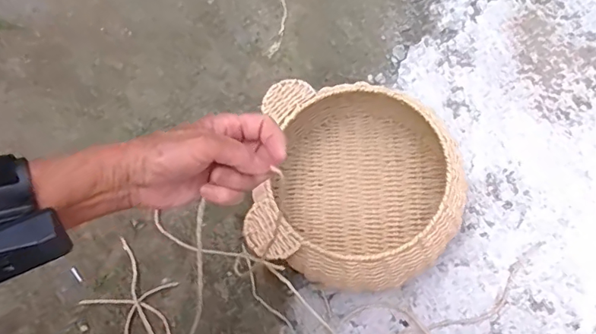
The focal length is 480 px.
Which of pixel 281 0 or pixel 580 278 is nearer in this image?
pixel 580 278

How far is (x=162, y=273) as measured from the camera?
0.785 meters

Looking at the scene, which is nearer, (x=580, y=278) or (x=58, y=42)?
(x=580, y=278)

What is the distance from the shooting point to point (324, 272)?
649mm

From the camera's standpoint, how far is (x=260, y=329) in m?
0.746

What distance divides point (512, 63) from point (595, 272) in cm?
38.0

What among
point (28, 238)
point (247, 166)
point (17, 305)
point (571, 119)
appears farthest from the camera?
point (571, 119)

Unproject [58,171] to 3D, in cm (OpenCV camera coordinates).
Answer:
(-17.3, 0.3, 34.8)

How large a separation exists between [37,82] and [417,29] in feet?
2.291

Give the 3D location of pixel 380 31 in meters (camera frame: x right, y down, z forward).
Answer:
(0.154, -0.253, 0.902)

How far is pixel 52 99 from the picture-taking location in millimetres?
857

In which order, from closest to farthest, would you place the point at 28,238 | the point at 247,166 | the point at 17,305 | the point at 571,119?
the point at 28,238 → the point at 247,166 → the point at 17,305 → the point at 571,119

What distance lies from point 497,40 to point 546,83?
0.383ft

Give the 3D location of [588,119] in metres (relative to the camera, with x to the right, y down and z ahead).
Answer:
(0.506, -0.083, 0.839)

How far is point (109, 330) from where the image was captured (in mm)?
744

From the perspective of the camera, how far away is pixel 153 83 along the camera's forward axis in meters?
0.863

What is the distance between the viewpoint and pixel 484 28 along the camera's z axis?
35.28 inches

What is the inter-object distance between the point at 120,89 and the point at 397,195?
0.517 metres

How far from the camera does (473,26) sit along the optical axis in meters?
0.897

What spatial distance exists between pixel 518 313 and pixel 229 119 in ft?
1.923

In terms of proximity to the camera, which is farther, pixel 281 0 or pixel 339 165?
pixel 281 0

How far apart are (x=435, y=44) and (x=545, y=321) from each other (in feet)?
1.641

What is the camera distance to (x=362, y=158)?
2.639ft
